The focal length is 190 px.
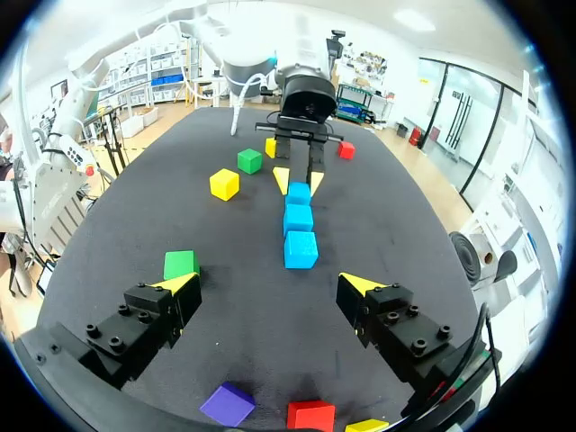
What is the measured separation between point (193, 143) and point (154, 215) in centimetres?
22.5

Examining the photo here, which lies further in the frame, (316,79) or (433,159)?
(433,159)

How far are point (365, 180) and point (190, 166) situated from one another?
34.3 cm

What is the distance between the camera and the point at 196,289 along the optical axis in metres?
0.095

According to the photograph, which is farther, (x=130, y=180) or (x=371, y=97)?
(x=371, y=97)

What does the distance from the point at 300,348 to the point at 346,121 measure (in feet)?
13.387

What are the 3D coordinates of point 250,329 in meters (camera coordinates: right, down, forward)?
(-0.022, 0.111, 0.148)

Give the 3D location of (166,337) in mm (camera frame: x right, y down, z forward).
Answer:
(-44, 53, 56)

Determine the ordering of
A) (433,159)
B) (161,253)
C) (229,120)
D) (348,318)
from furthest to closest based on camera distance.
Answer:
(433,159)
(229,120)
(161,253)
(348,318)

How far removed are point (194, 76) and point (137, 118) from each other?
196.9 centimetres

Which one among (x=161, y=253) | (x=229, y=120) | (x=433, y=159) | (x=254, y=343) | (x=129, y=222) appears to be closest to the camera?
(x=254, y=343)

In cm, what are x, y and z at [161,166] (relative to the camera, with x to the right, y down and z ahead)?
(-21.8, -8.3, 31.4)

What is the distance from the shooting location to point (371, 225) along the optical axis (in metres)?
0.264

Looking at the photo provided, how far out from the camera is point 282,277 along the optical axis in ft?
0.631

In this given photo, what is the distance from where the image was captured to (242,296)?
0.172 meters

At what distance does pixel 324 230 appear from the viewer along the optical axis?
24.7 centimetres

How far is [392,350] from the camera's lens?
0.041 metres

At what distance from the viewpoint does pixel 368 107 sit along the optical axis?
3459 millimetres

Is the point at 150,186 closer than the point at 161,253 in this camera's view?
No

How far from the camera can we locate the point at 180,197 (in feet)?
0.850

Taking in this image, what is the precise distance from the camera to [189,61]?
2.875 meters

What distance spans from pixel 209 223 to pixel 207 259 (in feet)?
0.174

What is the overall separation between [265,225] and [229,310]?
0.384 ft
